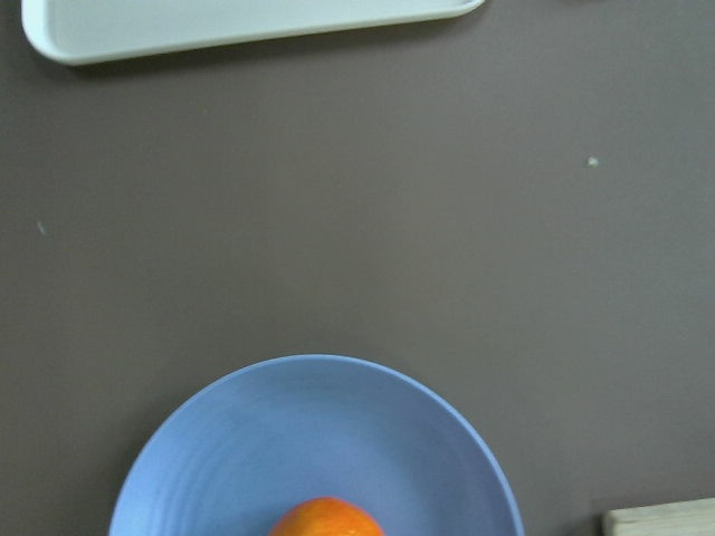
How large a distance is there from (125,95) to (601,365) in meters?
0.386

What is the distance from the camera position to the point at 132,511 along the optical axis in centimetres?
30.1

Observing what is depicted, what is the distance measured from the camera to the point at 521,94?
14.65 inches

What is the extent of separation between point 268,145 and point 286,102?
35 millimetres

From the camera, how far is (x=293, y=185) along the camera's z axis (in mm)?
376

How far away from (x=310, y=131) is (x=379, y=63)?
0.235 ft

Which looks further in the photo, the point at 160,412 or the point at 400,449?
the point at 160,412

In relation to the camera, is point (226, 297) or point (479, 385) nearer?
point (479, 385)

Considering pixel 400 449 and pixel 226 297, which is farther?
pixel 226 297

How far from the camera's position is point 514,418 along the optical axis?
0.331 m

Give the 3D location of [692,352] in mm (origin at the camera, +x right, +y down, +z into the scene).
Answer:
(214, 55, 331)

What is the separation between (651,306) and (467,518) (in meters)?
0.182

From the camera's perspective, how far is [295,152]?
0.378 metres

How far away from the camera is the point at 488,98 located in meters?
0.373

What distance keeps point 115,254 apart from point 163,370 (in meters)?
0.092

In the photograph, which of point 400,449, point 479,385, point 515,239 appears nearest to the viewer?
point 400,449

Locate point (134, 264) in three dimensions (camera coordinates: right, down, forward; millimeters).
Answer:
(-162, -2, 373)

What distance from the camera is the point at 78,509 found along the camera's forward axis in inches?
13.78

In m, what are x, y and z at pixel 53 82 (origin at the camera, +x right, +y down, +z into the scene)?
(-0.232, -0.140, 0.390)

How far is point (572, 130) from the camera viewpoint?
370 mm

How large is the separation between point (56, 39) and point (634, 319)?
464 mm

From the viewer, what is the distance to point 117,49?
0.388 m

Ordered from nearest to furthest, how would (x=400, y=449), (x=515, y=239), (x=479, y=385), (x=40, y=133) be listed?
(x=400, y=449) < (x=479, y=385) < (x=515, y=239) < (x=40, y=133)
